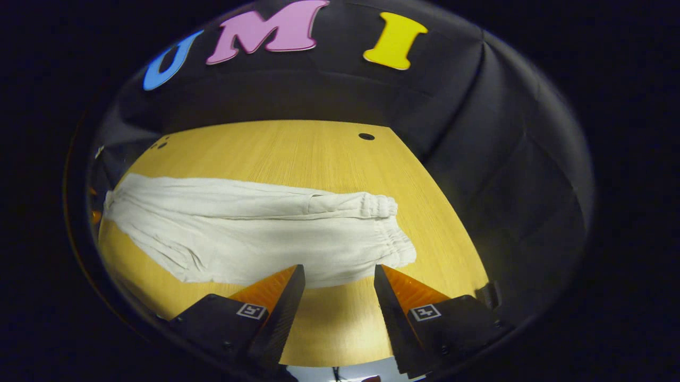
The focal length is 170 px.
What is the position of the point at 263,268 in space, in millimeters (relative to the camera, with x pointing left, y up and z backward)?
(97, -104, -178)

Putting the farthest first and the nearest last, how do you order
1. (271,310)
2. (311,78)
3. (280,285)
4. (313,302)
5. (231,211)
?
(311,78), (231,211), (313,302), (280,285), (271,310)

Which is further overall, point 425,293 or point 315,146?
point 315,146

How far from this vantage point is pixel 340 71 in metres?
0.383

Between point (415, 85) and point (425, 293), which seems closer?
point (425, 293)

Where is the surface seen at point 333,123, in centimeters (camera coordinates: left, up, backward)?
(2.9, 29.1, -56.0)

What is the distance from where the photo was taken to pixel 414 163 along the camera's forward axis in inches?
16.95

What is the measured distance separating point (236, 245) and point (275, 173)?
18.4 cm

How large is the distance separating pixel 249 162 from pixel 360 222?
0.939 feet

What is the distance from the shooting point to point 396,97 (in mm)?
473

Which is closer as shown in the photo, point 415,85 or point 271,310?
point 271,310

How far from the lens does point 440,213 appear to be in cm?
29.5

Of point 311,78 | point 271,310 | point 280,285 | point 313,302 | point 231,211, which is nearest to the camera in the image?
point 271,310

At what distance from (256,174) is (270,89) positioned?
367 millimetres

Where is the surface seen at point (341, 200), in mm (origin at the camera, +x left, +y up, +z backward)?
(0, -9, -264)

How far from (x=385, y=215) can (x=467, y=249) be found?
0.180 metres

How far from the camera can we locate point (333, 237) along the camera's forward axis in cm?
22.6

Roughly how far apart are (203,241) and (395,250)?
283 millimetres

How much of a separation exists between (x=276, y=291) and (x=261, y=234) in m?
0.138

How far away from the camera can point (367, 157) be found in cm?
41.7

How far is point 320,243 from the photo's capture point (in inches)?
8.56

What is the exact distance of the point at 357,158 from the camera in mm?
407

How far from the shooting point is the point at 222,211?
0.220m
